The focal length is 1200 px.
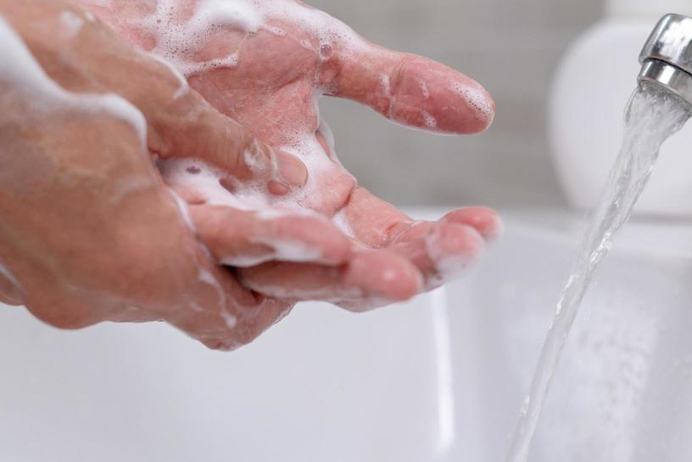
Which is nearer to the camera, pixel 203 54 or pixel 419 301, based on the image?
pixel 203 54

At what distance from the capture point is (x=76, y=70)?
1.50 feet

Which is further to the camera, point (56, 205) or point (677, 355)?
point (677, 355)

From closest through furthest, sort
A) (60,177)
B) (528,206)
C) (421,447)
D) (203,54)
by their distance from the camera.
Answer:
(60,177)
(203,54)
(421,447)
(528,206)

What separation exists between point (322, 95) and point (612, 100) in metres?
0.30

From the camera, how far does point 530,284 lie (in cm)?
79

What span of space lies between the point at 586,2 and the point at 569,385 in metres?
0.46

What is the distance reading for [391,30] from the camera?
1.47 m

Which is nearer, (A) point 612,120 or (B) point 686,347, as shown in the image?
(B) point 686,347

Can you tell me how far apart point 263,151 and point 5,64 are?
5.5 inches

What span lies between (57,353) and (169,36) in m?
0.26

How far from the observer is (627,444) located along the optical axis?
659 mm

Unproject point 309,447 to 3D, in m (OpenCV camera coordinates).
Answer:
(-0.02, 0.14, 0.77)

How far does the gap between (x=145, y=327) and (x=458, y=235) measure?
0.40m

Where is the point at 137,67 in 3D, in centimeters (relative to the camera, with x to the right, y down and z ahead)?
(-8, -6, 48)

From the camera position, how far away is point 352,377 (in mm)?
796

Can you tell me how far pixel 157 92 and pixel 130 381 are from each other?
1.10 ft

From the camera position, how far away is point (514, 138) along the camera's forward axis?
118 centimetres

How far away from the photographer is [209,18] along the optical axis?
610mm

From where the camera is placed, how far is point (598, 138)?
0.85 metres

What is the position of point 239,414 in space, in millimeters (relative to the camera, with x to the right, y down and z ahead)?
(-68, 118, 780)

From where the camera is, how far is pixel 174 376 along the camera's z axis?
78cm

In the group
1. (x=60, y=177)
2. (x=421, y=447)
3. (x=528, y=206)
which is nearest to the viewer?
(x=60, y=177)
